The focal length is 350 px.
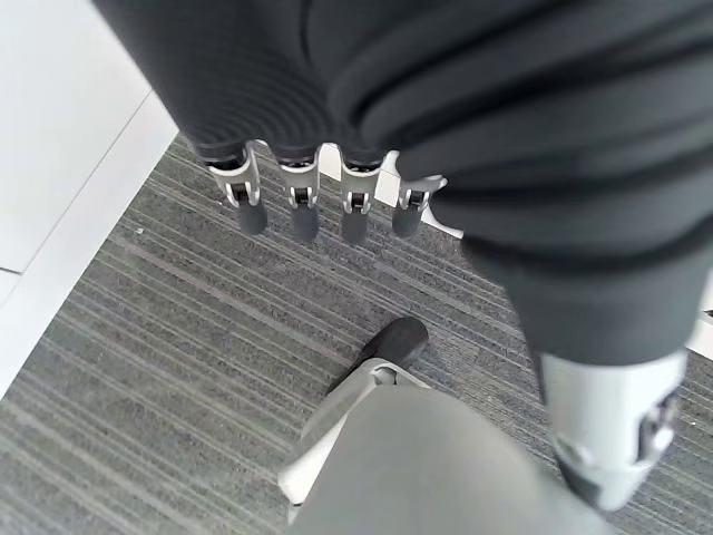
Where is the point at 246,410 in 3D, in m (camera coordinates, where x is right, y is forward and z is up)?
(-0.180, 0.534, -0.188)

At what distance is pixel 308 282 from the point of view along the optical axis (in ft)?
1.848

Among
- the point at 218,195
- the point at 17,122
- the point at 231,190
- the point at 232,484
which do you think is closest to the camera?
the point at 231,190

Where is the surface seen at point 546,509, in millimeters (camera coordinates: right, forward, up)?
(52, 100, -63)

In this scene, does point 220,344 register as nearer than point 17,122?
No

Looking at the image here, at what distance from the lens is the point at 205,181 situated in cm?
60.3

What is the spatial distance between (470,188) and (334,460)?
0.416 ft

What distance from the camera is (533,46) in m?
0.043

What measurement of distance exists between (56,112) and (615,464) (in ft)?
2.056

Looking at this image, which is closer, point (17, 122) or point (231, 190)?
point (231, 190)

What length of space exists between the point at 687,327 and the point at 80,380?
71.6 cm

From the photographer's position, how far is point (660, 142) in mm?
46

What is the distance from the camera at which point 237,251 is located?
0.577m

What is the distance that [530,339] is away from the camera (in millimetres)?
76

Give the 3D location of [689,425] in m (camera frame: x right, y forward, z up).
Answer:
(0.474, 0.504, -0.199)

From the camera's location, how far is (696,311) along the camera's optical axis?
64 millimetres

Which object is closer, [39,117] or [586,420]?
[586,420]

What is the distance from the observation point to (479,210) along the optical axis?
64 millimetres

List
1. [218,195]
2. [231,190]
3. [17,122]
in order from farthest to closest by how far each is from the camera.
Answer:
1. [218,195]
2. [17,122]
3. [231,190]

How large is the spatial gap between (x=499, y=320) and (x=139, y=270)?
1.930 ft

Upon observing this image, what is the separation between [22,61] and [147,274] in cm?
30.4

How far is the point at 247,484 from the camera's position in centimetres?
51.7

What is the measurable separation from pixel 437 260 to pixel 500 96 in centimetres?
52.2
